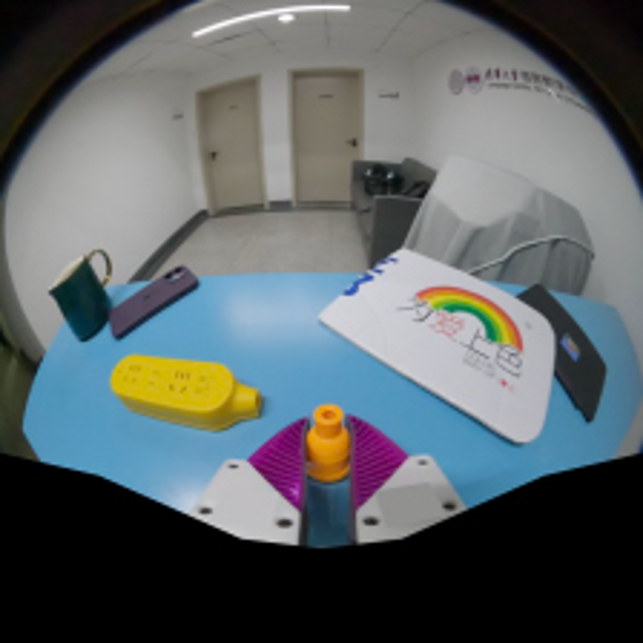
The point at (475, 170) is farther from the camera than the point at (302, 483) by 22.0 inches.
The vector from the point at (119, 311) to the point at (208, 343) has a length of 7.7 inches.
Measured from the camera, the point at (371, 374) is 9.5 inches away.
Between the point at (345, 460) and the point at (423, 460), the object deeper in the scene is the point at (345, 460).
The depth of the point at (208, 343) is 10.7 inches.
